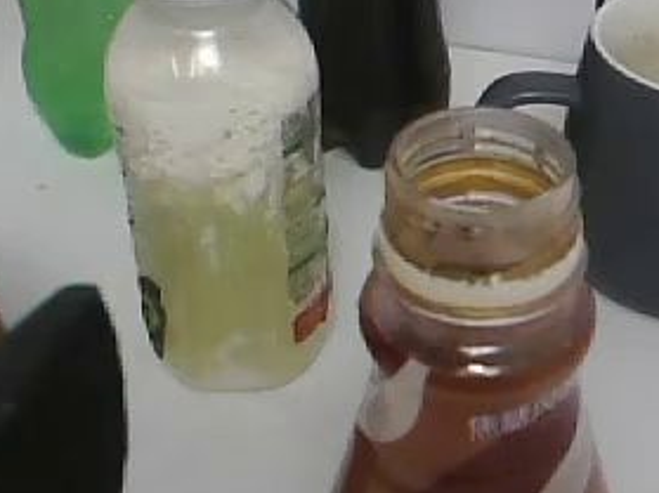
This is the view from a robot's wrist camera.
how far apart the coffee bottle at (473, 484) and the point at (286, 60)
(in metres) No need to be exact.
0.15 m
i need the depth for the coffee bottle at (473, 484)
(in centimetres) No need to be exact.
18 cm
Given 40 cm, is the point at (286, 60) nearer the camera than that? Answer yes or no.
Yes
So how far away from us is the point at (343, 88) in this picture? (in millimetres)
410 mm
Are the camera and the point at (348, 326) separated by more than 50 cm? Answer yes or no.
No
